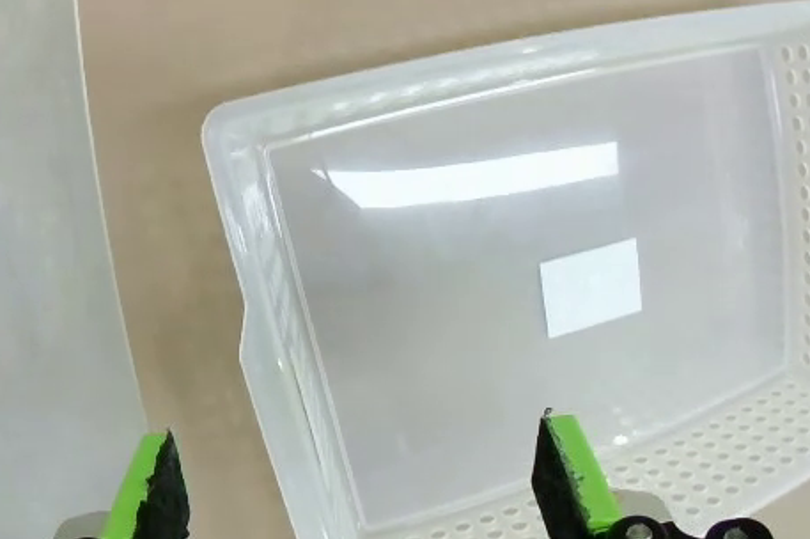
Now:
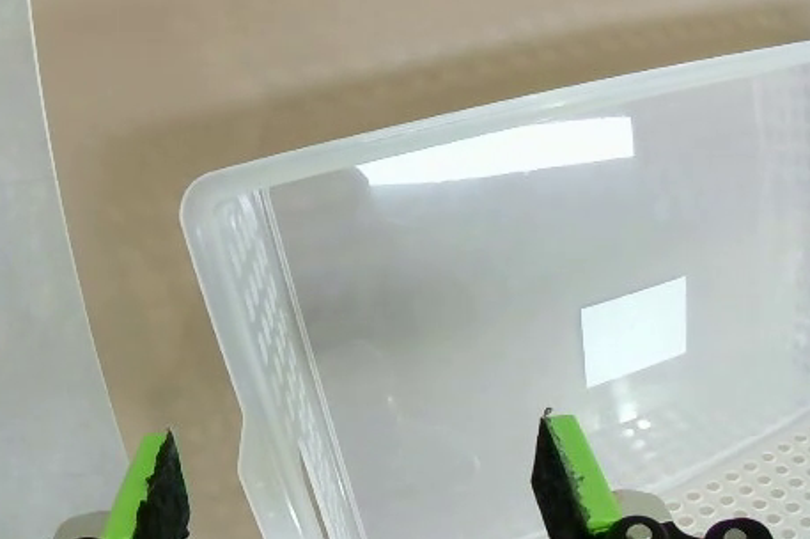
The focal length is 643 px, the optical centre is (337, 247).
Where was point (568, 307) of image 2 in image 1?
[529, 264]
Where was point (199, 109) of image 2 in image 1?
[213, 88]
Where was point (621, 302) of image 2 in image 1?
[577, 261]
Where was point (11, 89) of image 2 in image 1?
[24, 116]
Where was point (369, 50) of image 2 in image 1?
[353, 41]
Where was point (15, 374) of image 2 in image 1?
[20, 394]
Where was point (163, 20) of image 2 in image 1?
[185, 16]
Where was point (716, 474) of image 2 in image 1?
[682, 432]
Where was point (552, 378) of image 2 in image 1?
[518, 329]
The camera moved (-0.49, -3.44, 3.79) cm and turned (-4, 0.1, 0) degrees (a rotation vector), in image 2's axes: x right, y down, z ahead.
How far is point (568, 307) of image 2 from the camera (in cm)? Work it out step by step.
Match in image 1: (529, 264)
Lens distortion: too large to triangulate
Estimated depth ≈ 23.2 cm
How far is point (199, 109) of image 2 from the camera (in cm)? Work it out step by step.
Match in image 1: (213, 88)
Lens distortion: small
With the camera's turn undone = (213, 88) rotated by (4, -0.1, 0) degrees = (209, 39)
Shift in y = 39 - 109 = -70 px
Pixels from centre = 39 - 247 = -208 px
Depth = (focal length × move down - pixels from centre × move ahead) / shift = (643 × (-3.44) - (-208) × 3.79) / (-70) = (-2211.92 - (-788.32)) / (-70) = -1423.6 / (-70) = 20.3 cm
